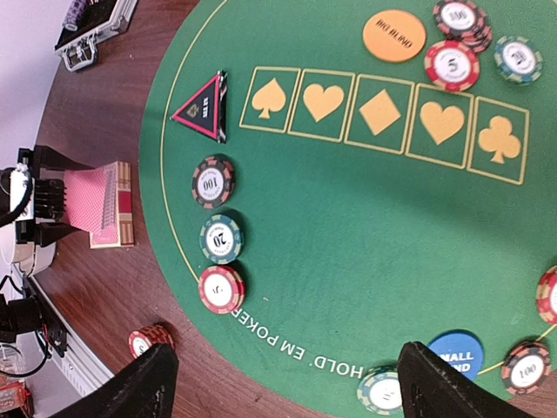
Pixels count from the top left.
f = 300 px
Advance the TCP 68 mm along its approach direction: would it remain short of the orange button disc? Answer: Yep
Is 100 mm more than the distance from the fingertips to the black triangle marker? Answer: Nope
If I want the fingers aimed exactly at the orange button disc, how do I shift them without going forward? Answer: Right 84 mm; up 131 mm
